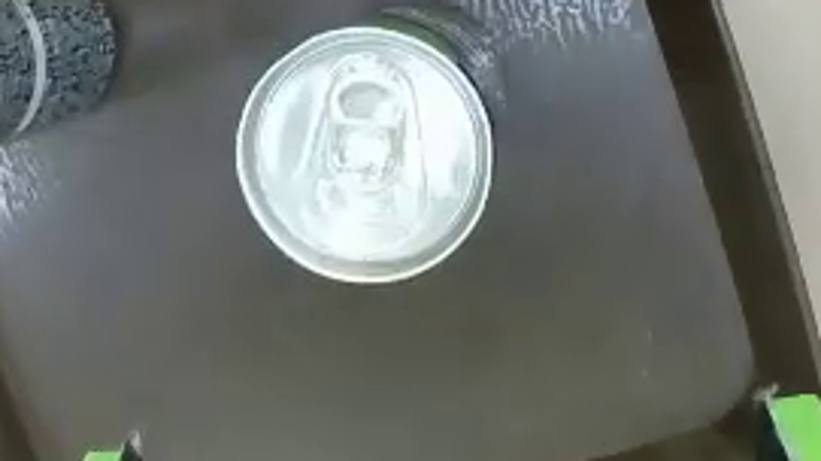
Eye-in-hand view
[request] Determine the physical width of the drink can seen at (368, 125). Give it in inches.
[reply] About 2.0 in
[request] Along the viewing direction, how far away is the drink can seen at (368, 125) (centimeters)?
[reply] About 21.7 cm
